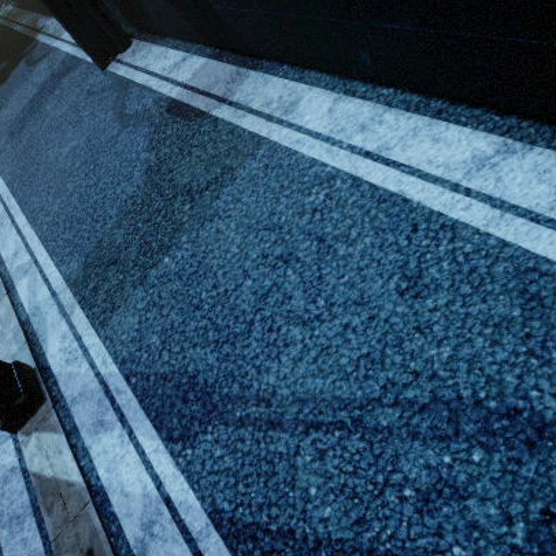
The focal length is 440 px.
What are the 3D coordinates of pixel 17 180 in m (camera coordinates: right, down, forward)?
(-4.77, -1.76, 7.76)

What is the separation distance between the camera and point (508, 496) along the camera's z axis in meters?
2.37

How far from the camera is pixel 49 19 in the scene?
11671 millimetres

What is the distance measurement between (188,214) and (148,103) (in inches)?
107

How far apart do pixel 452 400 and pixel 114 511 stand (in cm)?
281

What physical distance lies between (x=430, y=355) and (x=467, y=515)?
962mm

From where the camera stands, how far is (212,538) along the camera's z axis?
114 inches

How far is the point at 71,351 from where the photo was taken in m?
4.65

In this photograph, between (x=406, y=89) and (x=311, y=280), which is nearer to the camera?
(x=311, y=280)

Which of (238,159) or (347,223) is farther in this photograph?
(238,159)

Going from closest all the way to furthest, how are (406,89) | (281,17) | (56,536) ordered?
(56,536) → (406,89) → (281,17)

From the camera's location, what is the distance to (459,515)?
2406mm

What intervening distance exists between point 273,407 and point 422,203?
6.33 ft

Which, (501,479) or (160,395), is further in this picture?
(160,395)

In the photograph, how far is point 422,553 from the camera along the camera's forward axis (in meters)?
2.37

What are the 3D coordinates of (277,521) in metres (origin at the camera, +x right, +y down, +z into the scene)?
(-0.01, 1.63, 2.78)

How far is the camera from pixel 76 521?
11.3 ft

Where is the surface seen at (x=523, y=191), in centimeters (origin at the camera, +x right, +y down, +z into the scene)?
(164, -56, 326)

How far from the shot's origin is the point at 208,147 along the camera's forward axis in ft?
17.5

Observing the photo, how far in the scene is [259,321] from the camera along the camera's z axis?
12.1ft

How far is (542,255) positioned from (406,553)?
6.56ft

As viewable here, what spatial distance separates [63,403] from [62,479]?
85cm

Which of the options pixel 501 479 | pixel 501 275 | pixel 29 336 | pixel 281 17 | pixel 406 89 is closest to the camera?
pixel 501 479
